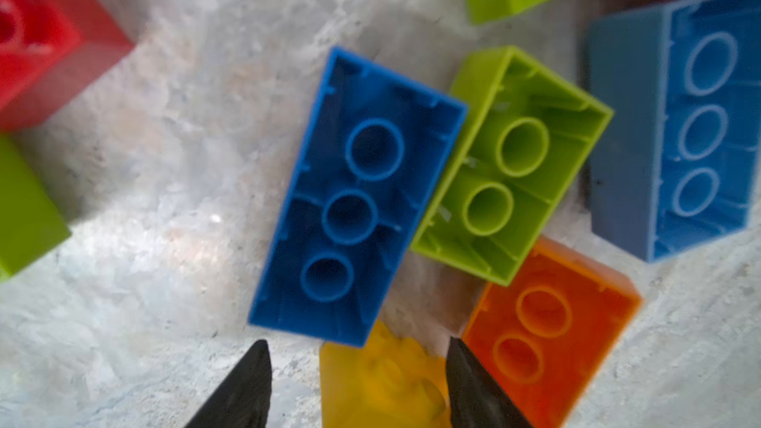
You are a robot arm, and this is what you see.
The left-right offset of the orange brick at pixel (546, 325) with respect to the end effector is 2.3 inches right.
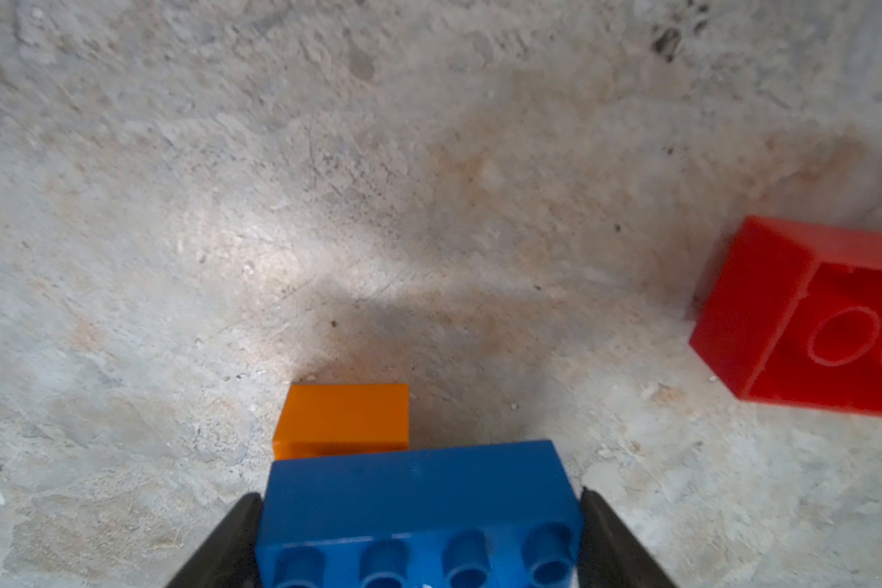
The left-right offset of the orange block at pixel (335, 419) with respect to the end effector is 0.8 inches left.
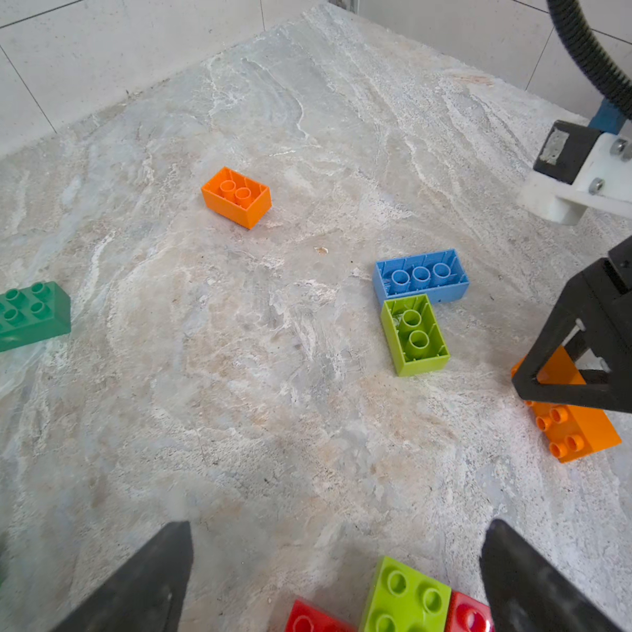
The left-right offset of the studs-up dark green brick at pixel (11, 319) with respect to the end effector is 8.3 inches left.
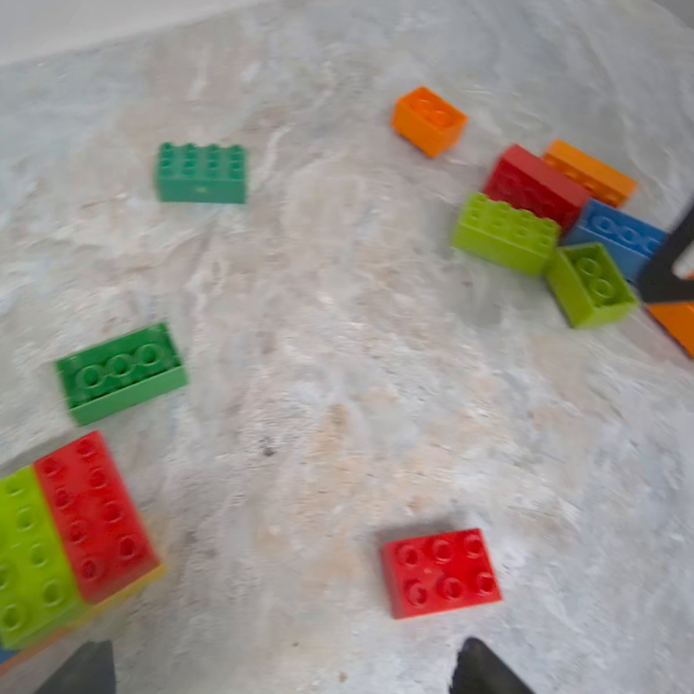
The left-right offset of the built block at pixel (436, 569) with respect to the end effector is 2.8 inches right.
